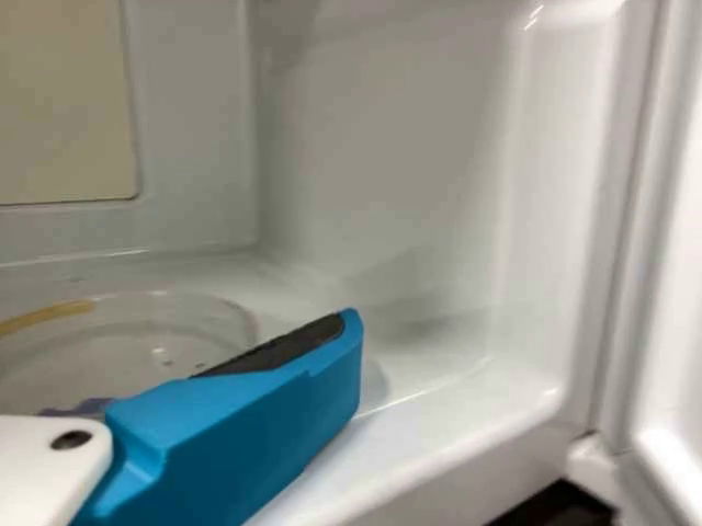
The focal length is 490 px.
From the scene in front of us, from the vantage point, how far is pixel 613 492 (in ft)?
0.452

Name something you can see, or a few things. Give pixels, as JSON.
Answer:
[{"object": "petri dish", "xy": [192, 313]}]

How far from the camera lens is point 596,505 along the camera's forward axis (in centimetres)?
14.5

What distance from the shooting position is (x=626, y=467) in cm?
13.2

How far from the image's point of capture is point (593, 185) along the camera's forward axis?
123mm

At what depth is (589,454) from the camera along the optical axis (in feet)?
0.474

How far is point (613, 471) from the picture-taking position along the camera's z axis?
13.8 cm

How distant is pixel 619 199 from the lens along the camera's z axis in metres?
0.125
